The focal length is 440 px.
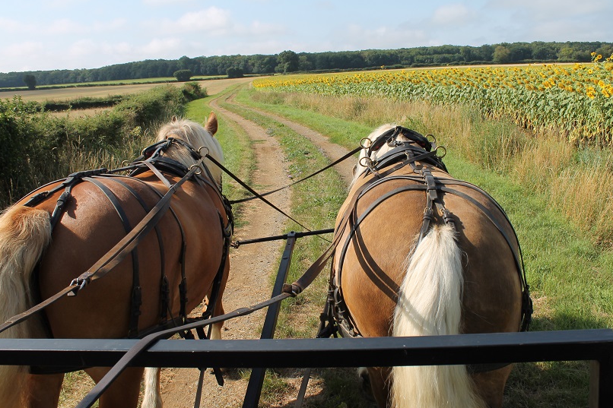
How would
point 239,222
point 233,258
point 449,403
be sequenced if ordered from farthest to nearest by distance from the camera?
1. point 239,222
2. point 233,258
3. point 449,403

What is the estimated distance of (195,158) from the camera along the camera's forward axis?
3871 mm

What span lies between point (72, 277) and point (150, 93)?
87.4ft

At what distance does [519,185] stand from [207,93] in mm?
49161

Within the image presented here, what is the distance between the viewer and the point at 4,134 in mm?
6438

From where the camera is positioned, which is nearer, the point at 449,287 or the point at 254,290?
the point at 449,287

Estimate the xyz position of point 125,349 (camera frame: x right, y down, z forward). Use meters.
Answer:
(-0.56, 0.45, 1.35)

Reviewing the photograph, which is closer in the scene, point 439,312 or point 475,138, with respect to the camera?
point 439,312

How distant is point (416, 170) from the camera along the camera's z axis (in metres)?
2.81

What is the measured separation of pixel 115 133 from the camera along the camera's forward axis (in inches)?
450

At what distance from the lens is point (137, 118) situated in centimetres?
1796

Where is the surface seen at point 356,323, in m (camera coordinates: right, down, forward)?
(0.27, 0.65, 2.36)

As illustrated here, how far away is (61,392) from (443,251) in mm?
3276

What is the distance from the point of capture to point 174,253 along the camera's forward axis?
8.56 ft

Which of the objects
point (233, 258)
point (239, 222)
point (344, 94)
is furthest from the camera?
point (344, 94)

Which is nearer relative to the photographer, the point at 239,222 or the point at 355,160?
the point at 239,222

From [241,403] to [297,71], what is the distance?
8067 centimetres

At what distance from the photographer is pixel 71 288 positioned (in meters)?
1.83

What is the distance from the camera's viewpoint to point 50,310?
2099 mm

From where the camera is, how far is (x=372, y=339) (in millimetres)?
1272

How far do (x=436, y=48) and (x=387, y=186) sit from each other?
7794 cm

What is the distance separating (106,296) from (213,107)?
1306 inches

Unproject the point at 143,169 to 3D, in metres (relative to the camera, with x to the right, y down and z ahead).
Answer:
(-1.27, -0.27, 3.43)
